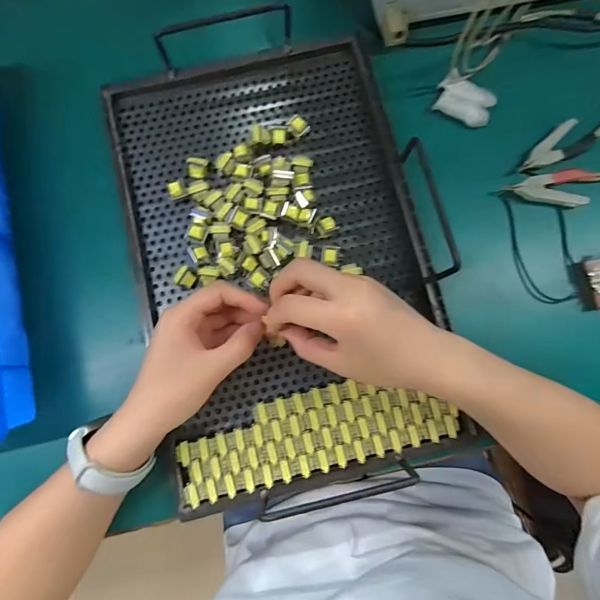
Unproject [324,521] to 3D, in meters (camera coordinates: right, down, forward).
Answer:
(0.028, 0.256, 0.417)

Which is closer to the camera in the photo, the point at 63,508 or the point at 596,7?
the point at 63,508

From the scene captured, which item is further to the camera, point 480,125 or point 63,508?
point 480,125

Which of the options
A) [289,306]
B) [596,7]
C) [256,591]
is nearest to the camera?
[289,306]

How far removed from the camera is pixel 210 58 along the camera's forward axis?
1.226 ft

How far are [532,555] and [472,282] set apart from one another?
314mm

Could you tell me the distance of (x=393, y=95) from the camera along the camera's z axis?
0.380 meters

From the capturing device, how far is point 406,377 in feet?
0.849

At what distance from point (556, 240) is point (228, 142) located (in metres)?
0.353

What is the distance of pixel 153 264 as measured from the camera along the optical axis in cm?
35.1

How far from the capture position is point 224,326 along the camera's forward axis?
0.306 m

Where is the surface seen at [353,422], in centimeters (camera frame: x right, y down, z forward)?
(4.8, 10.9, 31.9)

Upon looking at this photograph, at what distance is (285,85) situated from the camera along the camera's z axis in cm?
37.5

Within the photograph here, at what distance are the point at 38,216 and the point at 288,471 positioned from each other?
0.355 metres

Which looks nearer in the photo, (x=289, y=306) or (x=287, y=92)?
(x=289, y=306)

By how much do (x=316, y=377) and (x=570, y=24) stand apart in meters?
0.478

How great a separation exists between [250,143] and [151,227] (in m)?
0.129

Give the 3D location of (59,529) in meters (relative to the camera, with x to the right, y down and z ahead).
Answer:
(-0.188, 0.180, 0.281)

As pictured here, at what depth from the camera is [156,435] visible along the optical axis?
276 mm

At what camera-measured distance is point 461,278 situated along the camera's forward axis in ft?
1.309

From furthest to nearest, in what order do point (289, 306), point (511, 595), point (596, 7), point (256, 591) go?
point (596, 7)
point (256, 591)
point (511, 595)
point (289, 306)

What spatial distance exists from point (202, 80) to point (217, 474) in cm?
38.9

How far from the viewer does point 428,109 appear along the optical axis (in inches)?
15.12
